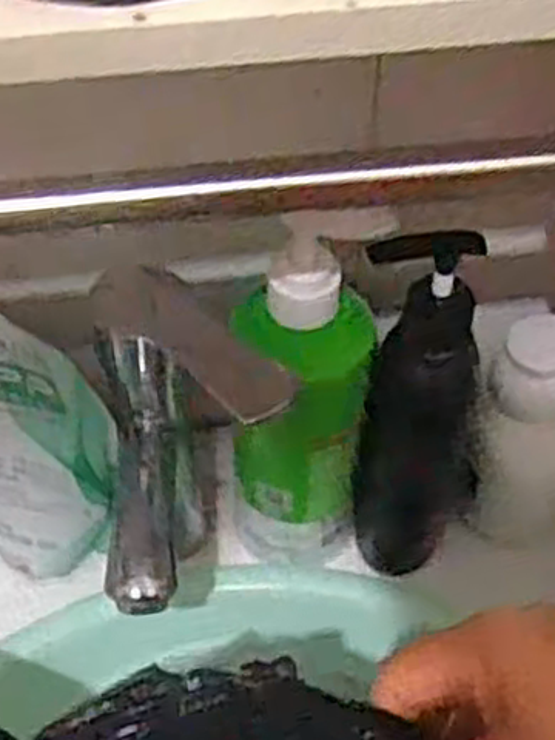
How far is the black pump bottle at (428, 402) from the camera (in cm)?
50.9
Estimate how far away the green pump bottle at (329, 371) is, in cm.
49.9
